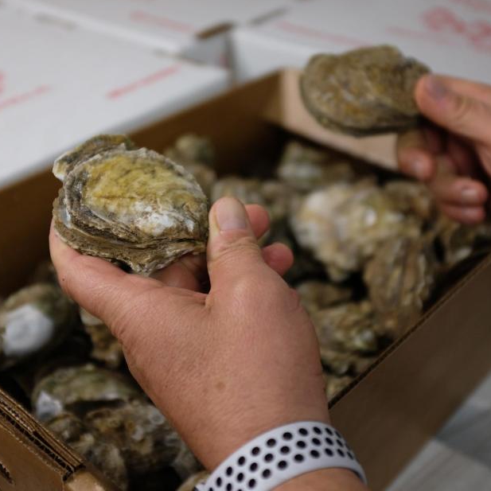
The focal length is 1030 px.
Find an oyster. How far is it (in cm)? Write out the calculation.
Position in the image: (128, 204)
Edge pixels: (53, 169), (206, 238)
Size in pixels = sqrt((206 - 53)^2 + (238 - 169)^2) = 168 px
True size ≈ 7.3 cm
Depth = focal length * true size / size in pixels = 1030 * 7.3 / 168 = 44.8 cm
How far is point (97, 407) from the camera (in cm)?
49.0
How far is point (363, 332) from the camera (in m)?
0.537
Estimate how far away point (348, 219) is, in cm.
59.5
